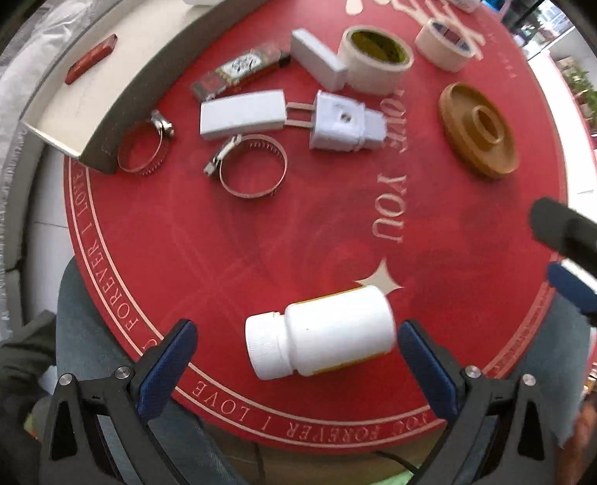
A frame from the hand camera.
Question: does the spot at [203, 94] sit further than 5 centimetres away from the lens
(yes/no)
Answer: yes

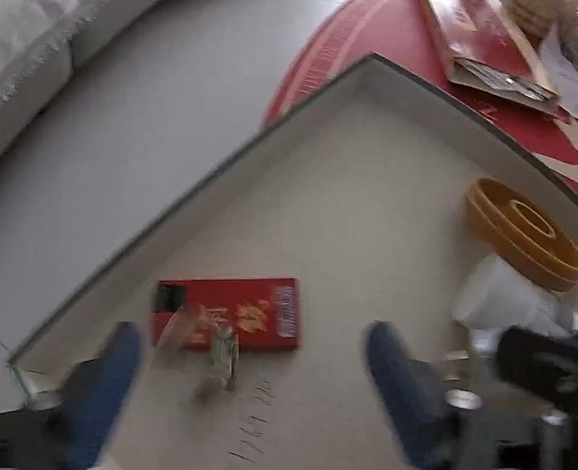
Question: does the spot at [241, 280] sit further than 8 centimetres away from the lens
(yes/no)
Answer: yes

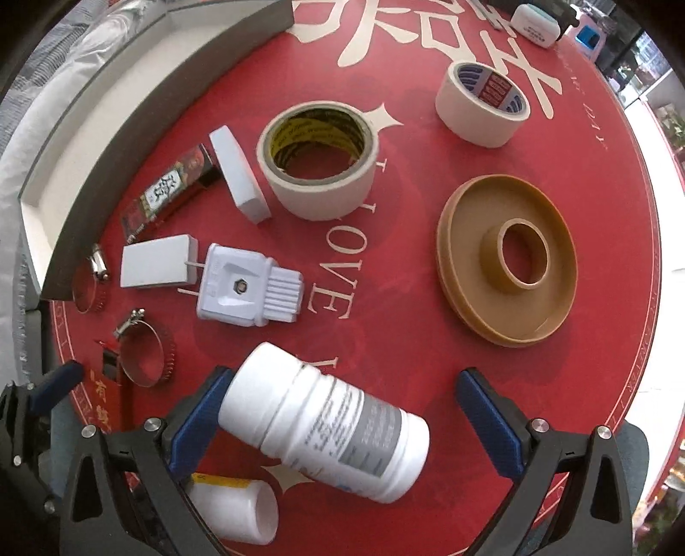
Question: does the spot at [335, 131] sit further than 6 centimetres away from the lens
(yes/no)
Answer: yes

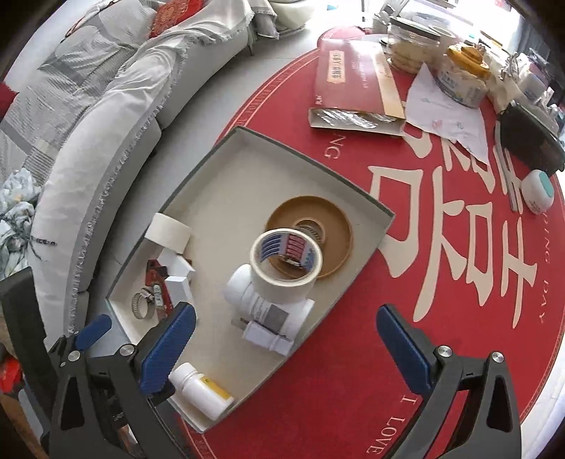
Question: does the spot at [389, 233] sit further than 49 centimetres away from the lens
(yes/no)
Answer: no

